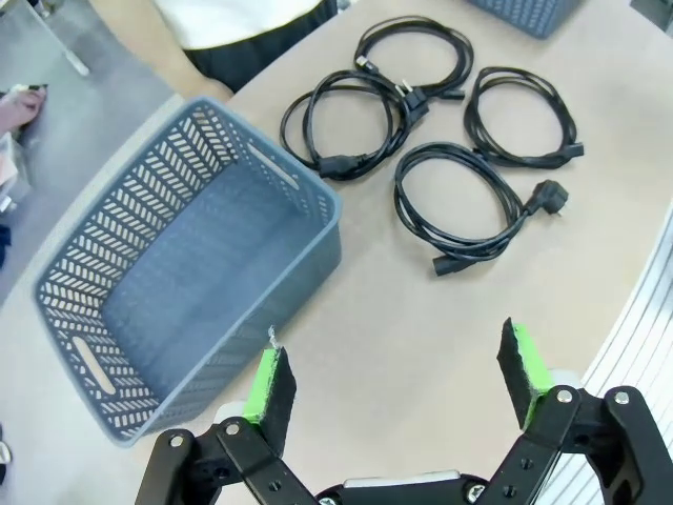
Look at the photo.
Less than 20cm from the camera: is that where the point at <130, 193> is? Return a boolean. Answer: false
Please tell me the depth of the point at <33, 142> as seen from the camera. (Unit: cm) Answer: 185cm
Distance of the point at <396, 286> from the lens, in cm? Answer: 42cm
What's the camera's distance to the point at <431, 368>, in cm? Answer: 39cm
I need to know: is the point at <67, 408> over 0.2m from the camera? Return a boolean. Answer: true
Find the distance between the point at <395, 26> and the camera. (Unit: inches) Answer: 20in
